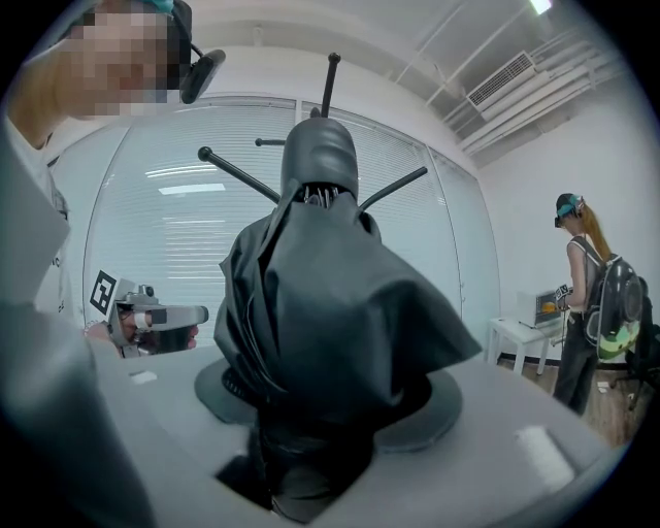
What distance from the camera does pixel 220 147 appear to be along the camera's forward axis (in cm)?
56.3

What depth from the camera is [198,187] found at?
51.1 cm

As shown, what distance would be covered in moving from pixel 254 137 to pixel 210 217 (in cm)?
48.1

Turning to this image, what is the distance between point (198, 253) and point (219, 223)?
0.458ft

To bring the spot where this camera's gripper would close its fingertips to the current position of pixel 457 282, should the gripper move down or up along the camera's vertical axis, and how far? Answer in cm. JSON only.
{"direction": "down", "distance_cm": 7.5}

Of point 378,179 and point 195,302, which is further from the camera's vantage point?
point 378,179

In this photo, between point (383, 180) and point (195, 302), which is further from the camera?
point (383, 180)

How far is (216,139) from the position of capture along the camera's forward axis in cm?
55.9

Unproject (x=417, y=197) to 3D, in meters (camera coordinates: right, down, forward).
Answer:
(0.558, -0.420, 0.880)

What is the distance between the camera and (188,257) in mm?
470

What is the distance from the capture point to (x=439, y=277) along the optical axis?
816 millimetres

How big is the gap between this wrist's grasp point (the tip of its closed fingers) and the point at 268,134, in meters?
0.960

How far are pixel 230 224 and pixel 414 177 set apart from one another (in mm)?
615

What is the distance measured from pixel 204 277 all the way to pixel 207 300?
0.275 ft

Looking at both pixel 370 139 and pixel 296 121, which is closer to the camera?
pixel 296 121

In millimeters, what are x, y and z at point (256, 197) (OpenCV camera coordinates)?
(-308, -274, 588)

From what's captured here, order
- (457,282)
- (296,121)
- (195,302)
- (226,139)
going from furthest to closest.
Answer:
(457,282) → (296,121) → (226,139) → (195,302)

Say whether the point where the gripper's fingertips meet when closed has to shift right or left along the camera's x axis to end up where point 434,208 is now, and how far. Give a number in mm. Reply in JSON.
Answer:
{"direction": "right", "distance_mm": 721}

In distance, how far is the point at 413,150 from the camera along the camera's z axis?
1.002 meters

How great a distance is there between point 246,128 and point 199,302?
0.879 m

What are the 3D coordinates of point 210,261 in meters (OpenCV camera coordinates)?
(-0.441, -0.005, 0.495)

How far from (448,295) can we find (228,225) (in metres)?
1.209

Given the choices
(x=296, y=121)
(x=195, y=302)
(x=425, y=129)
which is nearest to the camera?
(x=195, y=302)

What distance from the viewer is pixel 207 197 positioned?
1.709 feet

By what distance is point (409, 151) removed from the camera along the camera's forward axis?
982 mm

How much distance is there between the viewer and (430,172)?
1.005 metres

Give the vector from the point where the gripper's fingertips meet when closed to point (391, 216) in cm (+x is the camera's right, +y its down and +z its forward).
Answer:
(33.3, -30.2, 67.2)
